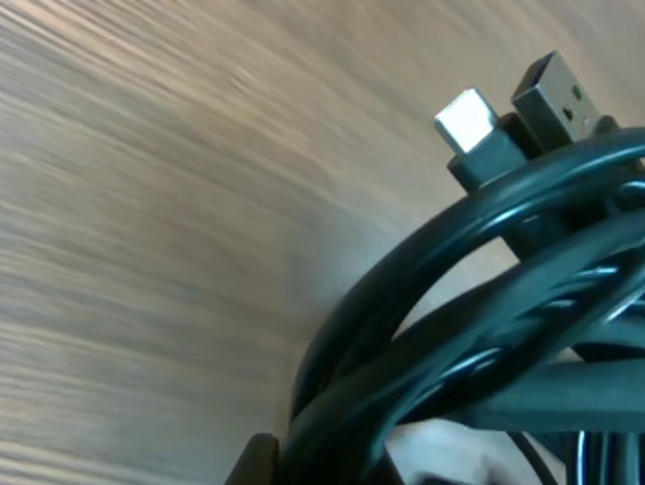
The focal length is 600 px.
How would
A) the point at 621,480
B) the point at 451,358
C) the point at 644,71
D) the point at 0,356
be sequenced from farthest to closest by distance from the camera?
the point at 644,71
the point at 0,356
the point at 621,480
the point at 451,358

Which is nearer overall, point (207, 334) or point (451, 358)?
point (451, 358)

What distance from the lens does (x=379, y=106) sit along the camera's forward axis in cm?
26.5

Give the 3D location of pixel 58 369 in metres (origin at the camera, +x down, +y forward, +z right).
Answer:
(0.041, 0.192, -0.086)

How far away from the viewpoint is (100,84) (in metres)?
0.195

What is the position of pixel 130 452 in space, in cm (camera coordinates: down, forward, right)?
(7.4, 20.8, -6.8)

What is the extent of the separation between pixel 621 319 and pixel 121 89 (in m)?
0.168

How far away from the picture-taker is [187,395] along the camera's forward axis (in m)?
0.219

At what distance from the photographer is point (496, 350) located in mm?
86

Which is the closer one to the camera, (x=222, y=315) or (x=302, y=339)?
(x=222, y=315)

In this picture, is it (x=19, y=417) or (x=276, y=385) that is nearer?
(x=19, y=417)

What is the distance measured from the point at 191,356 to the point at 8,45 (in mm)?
118

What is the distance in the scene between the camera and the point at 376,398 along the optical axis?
7.9 centimetres

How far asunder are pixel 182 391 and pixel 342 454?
0.497 ft

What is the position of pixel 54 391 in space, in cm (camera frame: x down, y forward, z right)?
(4.8, 19.2, -8.7)

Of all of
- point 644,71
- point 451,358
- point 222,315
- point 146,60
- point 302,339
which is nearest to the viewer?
point 451,358

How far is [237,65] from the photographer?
224 millimetres

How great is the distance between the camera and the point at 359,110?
0.847 feet

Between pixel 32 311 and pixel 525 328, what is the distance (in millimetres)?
158

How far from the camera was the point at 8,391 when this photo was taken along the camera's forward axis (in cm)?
18.4

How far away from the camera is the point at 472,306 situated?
3.21 inches

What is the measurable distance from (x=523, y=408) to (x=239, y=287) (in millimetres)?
154

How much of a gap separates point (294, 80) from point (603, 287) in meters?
0.177
